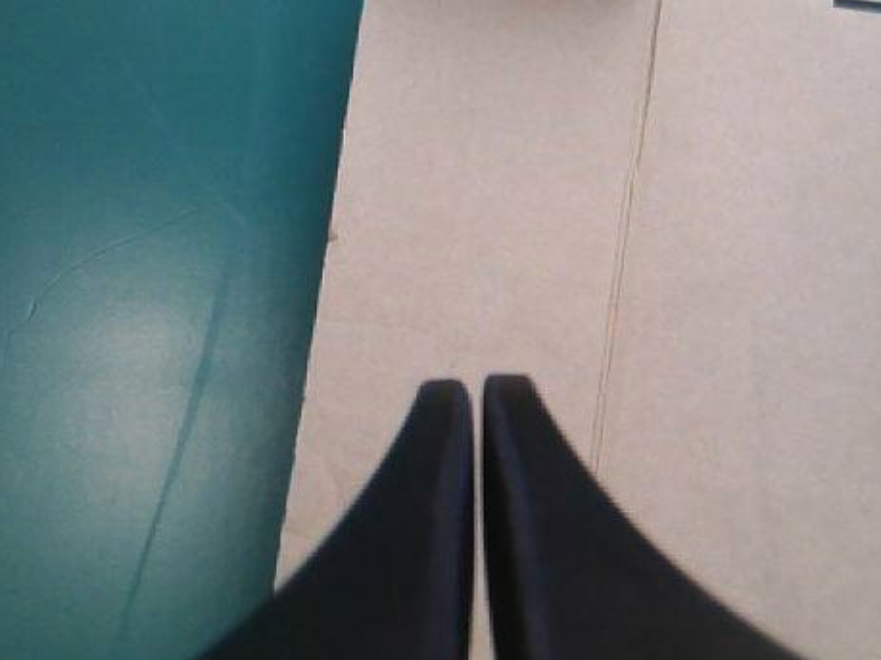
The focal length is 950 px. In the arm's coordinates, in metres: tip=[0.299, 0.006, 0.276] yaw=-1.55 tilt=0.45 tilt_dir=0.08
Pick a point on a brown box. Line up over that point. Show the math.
Brown box: at (820, 267)
Going straight down, the gripper lands at: (490, 347)
Gap right in the picture ≈ 0.108 m
Gap up in the picture ≈ 0.023 m
Picture right, in the arm's axes = (cos(yaw), sin(yaw)) = (cos(-1.55), sin(-1.55)) = (0.021, -1.000)
Picture up, in the arm's axes = (-sin(yaw), cos(yaw)) = (1.000, 0.021)
Move = gap right · picture right + gap up · picture up = 0.108 · (0.021, -1.000) + 0.023 · (1.000, 0.021) = (0.025, -0.108) m
Goal = tip + move = (0.299, 0.006) + (0.025, -0.108) = (0.324, -0.102) m
Length of the move = √(0.025² + (-0.108)²) = 0.111 m
Lined up to begin with (within 0.02 m)? 0.111 ≥ 0.02, so no
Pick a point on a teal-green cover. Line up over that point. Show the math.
Teal-green cover: at (93, 169)
Going straight down, the gripper lands at: (490, 347)
Gap right in the picture ≈ -0.139 m
Gap up in the picture ≈ 0.064 m
Picture right, in the arm's axes = (cos(yaw), sin(yaw)) = (cos(-1.55), sin(-1.55)) = (0.021, -1.000)
Picture up, in the arm's axes = (-sin(yaw), cos(yaw)) = (1.000, 0.021)
Move = gap right · picture right + gap up · picture up = -0.139 · (0.021, -1.000) + 0.064 · (1.000, 0.021) = (0.061, 0.140) m
Goal = tip + move = (0.299, 0.006) + (0.061, 0.140) = (0.360, 0.146) m
Length of the move = √(0.061² + 0.140²) = 0.153 m
Lined up to begin with (within 0.02 m)? 0.153 ≥ 0.02, so no
